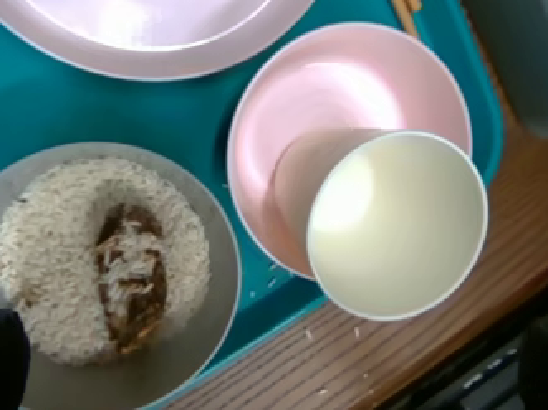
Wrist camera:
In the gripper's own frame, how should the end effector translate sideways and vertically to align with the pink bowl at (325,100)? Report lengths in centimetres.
right 2.5 centimetres, down 2.5 centimetres
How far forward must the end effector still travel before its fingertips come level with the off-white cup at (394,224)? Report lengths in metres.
0.137 metres
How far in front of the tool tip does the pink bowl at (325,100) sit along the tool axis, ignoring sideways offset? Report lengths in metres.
0.184 metres
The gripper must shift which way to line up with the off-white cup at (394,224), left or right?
right
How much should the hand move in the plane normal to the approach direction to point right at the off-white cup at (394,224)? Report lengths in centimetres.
right 5.5 centimetres, down 6.8 centimetres
